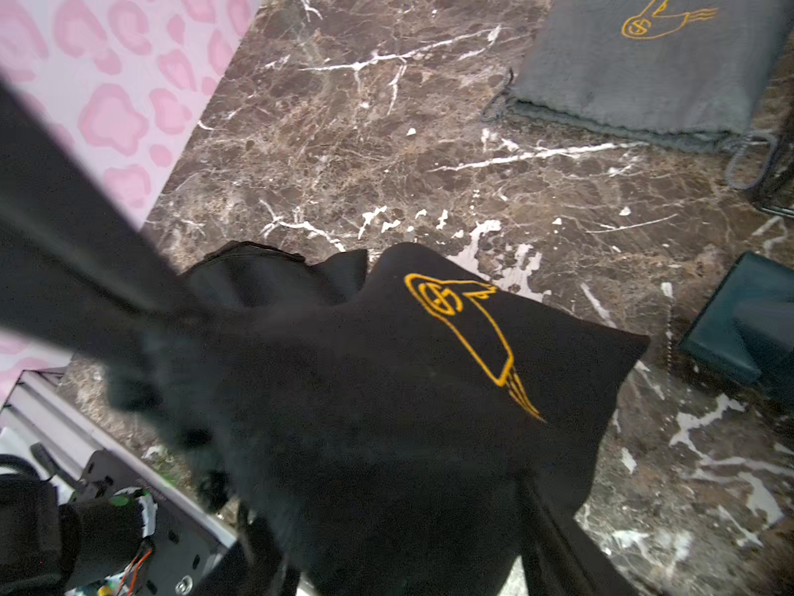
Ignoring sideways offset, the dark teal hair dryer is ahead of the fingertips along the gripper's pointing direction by 93 mm.
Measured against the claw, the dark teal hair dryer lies right.
